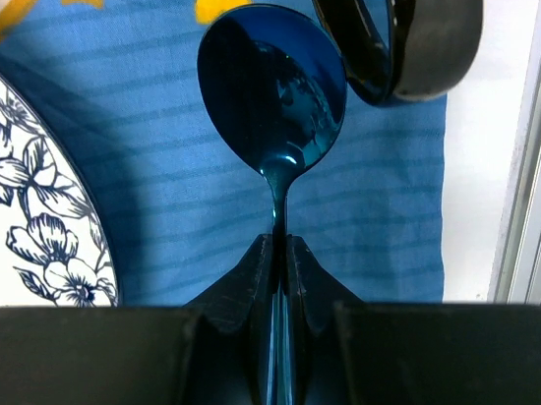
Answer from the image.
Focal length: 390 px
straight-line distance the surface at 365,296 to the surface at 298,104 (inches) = 3.5
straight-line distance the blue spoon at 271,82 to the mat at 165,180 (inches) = 2.2
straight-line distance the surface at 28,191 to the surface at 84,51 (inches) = 2.0
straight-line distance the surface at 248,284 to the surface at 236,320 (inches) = 0.9
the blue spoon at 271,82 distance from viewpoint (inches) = 4.3
